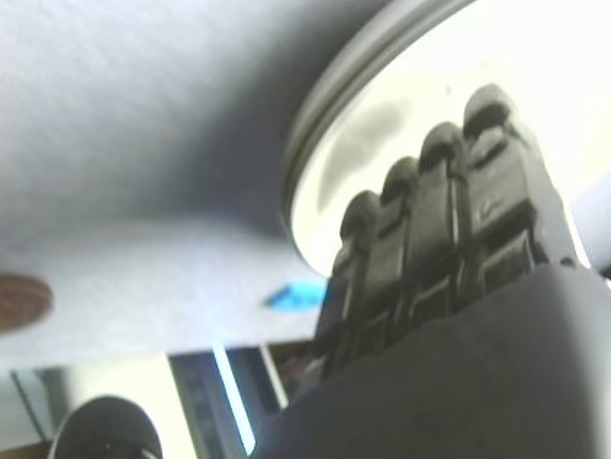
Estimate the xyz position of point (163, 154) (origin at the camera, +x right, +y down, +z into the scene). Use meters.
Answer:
(-0.051, -0.027, 0.185)

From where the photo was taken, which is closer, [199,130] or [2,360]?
[199,130]

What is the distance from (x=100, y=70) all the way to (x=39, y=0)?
2.4cm

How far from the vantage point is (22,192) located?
0.578 ft

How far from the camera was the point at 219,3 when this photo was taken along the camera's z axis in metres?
0.145

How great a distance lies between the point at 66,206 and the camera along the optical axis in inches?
7.47

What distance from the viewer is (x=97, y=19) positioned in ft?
0.447

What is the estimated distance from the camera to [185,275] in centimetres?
26.6

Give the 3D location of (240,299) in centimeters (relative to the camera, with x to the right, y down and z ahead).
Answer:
(-4.3, 4.7, 32.1)

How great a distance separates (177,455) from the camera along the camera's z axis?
1.744ft

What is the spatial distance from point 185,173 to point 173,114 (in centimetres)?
3.1

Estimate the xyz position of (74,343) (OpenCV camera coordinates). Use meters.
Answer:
(-0.131, 0.066, 0.284)

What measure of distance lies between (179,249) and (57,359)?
11.9cm

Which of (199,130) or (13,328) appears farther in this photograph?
(13,328)

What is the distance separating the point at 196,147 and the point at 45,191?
0.176 feet

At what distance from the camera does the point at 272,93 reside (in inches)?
7.04

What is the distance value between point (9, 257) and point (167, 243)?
6.1cm

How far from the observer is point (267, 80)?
17.3 cm

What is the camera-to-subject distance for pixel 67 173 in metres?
0.176

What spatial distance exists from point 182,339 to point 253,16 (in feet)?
0.801
